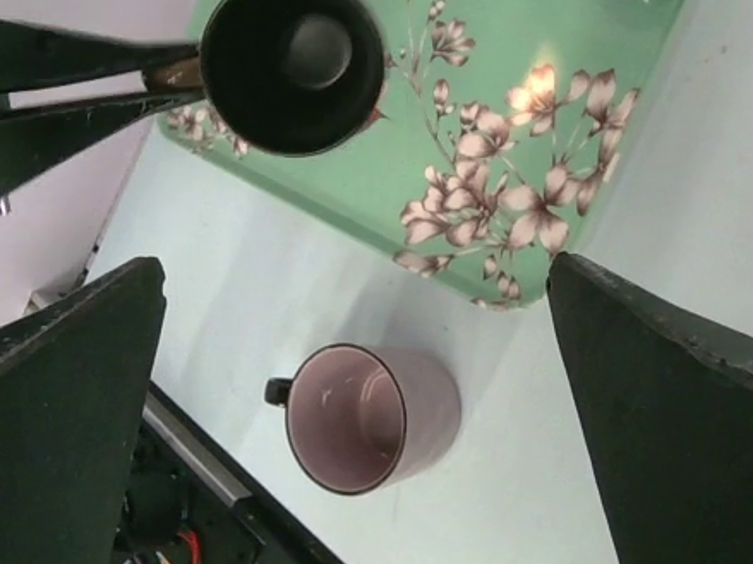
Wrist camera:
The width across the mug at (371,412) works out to 113 mm.
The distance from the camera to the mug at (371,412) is 481 mm.
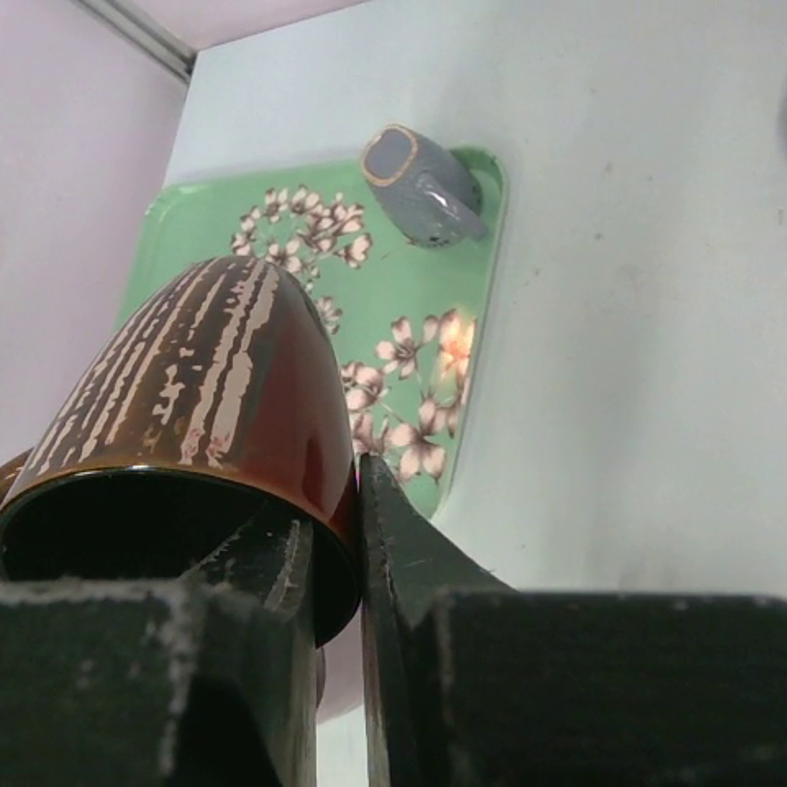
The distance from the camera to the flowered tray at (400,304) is 518 mm.
